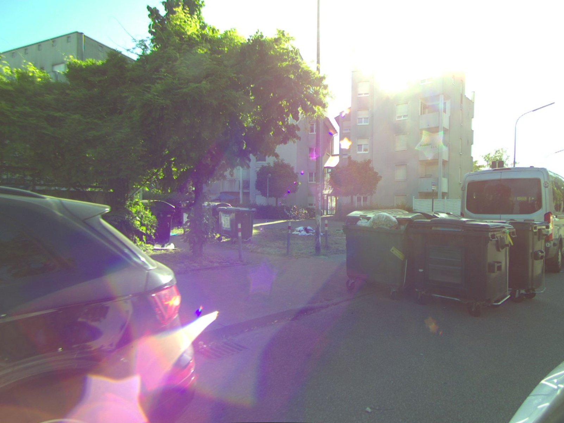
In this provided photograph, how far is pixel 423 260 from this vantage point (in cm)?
560

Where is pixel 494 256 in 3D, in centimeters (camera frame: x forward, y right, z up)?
(500, 297, -60)

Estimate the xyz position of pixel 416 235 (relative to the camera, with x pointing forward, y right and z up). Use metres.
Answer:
(5.71, 2.17, -0.37)

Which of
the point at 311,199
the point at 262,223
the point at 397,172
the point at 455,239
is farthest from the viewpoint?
the point at 311,199

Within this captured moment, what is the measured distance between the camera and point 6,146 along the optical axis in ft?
20.4

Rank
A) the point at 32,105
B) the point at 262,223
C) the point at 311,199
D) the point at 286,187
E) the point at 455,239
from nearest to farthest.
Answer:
the point at 455,239, the point at 32,105, the point at 262,223, the point at 286,187, the point at 311,199

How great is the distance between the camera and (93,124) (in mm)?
7111

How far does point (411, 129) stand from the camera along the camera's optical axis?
32624mm

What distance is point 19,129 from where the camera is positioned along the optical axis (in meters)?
6.18

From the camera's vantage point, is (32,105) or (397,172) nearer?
(32,105)

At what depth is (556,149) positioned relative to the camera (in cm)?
4619

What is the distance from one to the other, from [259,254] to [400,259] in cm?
484

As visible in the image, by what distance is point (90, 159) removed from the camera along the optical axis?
7.10 metres

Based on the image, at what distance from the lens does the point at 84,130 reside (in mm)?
6891

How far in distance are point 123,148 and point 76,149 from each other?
94 cm

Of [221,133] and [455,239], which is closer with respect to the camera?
[455,239]

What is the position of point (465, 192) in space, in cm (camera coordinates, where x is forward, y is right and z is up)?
(939, 484, 49)

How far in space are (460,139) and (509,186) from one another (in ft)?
91.4

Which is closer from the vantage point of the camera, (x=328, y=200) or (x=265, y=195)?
(x=265, y=195)

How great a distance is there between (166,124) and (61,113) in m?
1.98

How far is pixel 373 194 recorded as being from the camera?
34257 mm

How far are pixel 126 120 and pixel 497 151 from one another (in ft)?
258

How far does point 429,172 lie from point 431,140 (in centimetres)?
292
